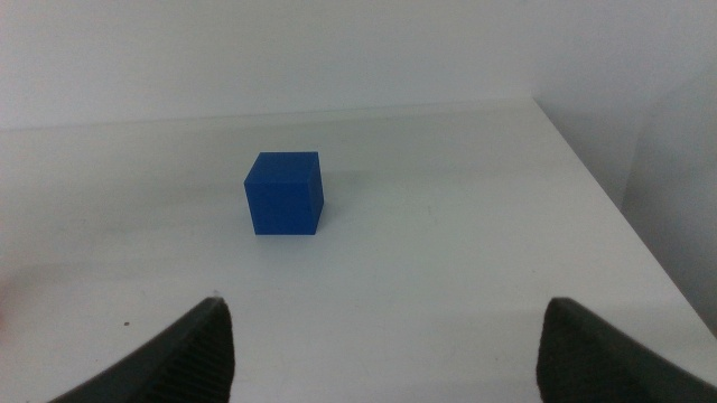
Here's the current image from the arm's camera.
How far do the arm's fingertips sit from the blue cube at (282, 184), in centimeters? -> The blue cube at (282, 184) is located 27.5 cm from the end effector's fingertips.
